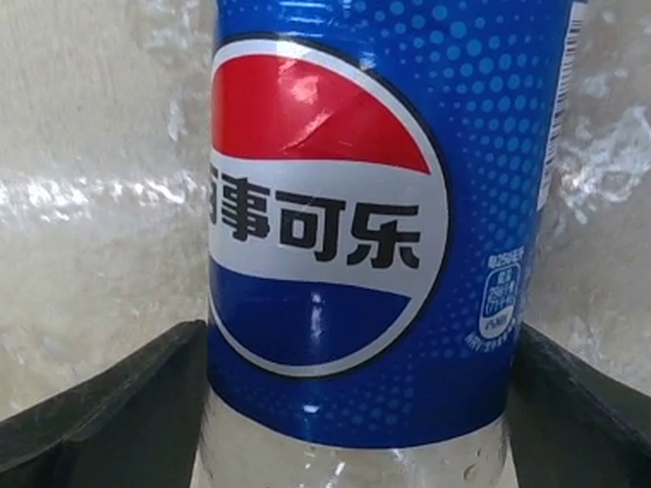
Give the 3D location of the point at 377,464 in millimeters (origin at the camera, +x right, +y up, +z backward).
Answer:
(10, -40, -123)

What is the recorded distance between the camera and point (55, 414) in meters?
0.093

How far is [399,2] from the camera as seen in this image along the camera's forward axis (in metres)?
0.093

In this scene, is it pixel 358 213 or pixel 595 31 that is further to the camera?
pixel 595 31

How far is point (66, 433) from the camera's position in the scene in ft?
0.281

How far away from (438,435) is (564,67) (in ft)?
0.222

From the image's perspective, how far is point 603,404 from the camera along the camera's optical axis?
0.303 feet

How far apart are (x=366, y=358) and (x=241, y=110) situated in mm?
45

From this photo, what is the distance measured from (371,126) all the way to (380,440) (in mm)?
56

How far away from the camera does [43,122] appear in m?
0.163

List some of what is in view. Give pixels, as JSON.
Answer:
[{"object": "clear Pepsi bottle", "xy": [363, 244]}]

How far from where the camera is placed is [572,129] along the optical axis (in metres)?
0.146

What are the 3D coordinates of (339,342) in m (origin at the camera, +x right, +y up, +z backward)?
(0.002, -0.016, -0.113)

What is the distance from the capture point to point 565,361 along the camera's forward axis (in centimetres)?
11.2

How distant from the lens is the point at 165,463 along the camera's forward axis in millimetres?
117

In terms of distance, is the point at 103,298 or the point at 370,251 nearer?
the point at 370,251

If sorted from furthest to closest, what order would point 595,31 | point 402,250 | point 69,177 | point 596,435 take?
1. point 69,177
2. point 595,31
3. point 402,250
4. point 596,435

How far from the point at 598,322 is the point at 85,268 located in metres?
0.132
